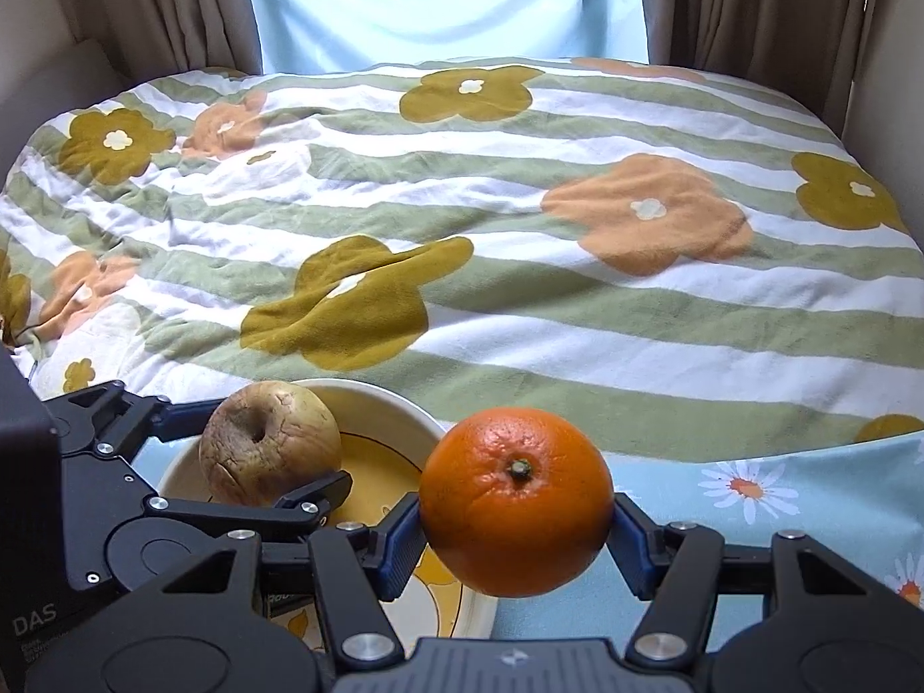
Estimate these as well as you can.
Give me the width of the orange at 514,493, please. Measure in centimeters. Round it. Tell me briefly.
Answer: The orange at 514,493 measures 5 cm across.
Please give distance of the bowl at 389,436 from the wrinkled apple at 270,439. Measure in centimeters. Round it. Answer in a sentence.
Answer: Measured in 3D, the distance from the bowl at 389,436 to the wrinkled apple at 270,439 is 7 cm.
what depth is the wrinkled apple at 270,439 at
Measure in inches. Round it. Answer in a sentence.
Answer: The wrinkled apple at 270,439 is at a depth of 8 in.
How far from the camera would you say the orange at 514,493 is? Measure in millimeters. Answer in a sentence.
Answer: Along the camera's viewing axis, the orange at 514,493 is 113 mm out.
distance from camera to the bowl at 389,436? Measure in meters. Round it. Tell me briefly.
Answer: The bowl at 389,436 is at a depth of 0.25 m.
